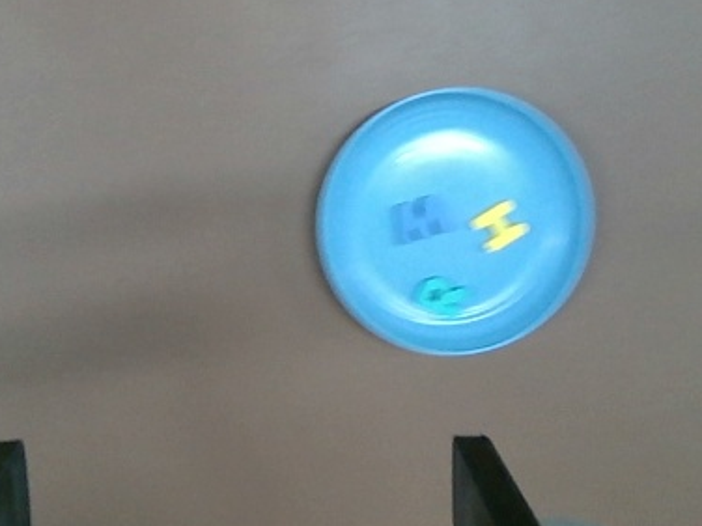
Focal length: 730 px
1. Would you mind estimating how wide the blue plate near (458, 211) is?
Around 19.9 cm.
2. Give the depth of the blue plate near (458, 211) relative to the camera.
Around 54.3 cm.
